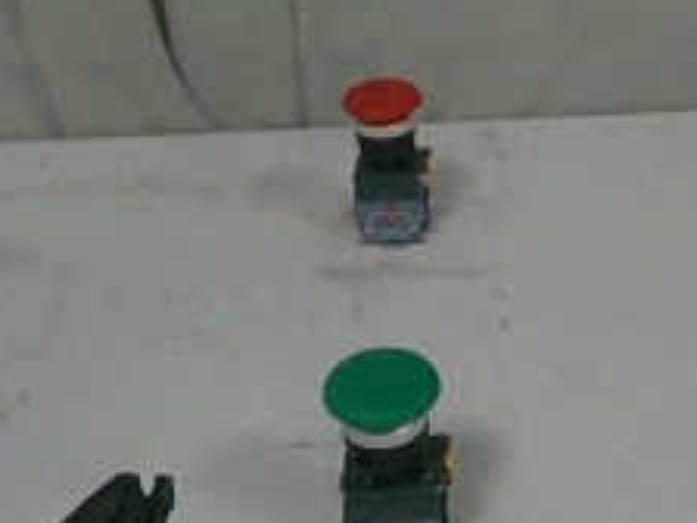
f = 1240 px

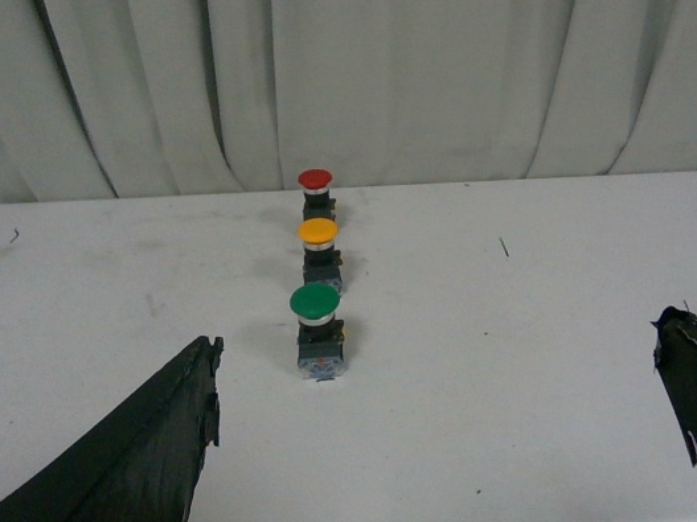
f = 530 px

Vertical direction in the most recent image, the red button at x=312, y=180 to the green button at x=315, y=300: down.
